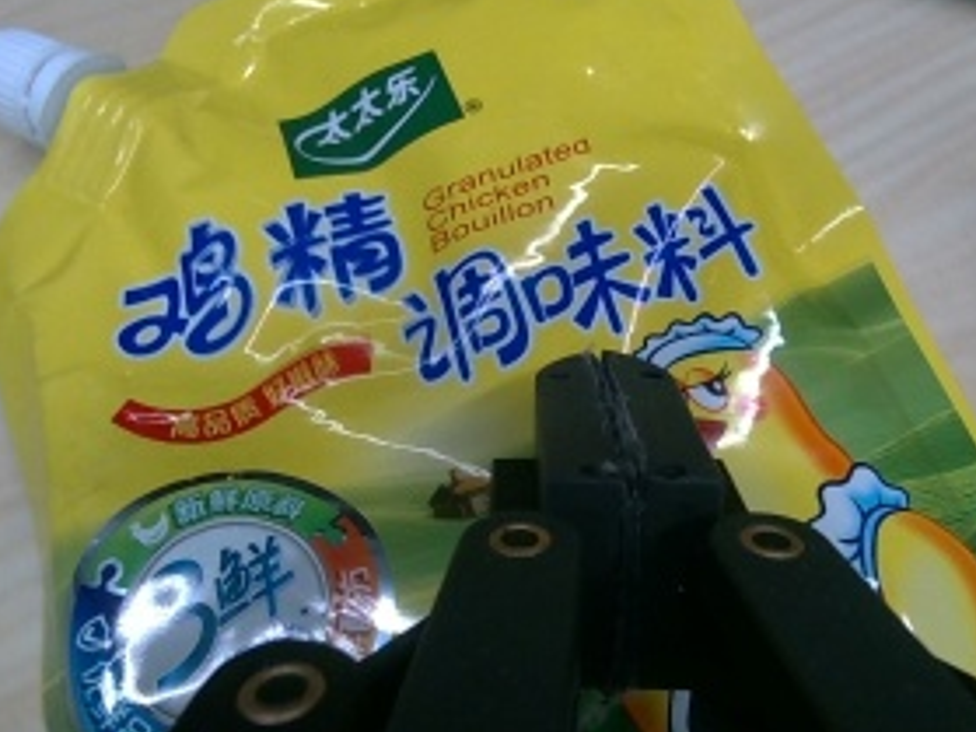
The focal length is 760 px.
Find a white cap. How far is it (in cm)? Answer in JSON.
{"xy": [22, 68], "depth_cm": 14.4}
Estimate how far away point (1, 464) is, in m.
0.131
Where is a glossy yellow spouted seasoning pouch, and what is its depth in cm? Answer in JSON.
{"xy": [456, 166], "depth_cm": 12.8}
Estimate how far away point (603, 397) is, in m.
0.095
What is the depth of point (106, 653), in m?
0.090
